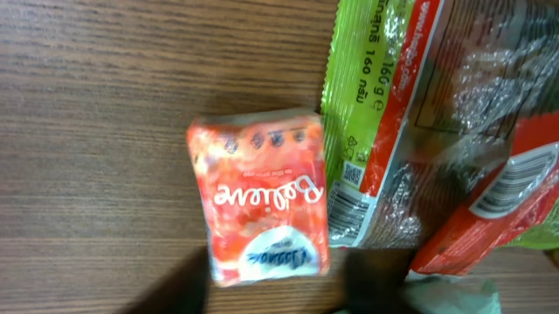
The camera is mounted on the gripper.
Edge to edge, how wide is the red-orange snack packet seen at x=257, y=151?
a: 2.6 cm
b: 4.7 cm
b

How far are the red-orange snack packet seen at x=257, y=151 and the green packet seen at x=383, y=27 from each other?
a: 6.9 cm
b: 14.0 cm
c: 28.5 cm
a

Estimate the camera's range to the red-orange snack packet seen at x=257, y=151.
a: 19.9 cm
b: 10.5 cm
b

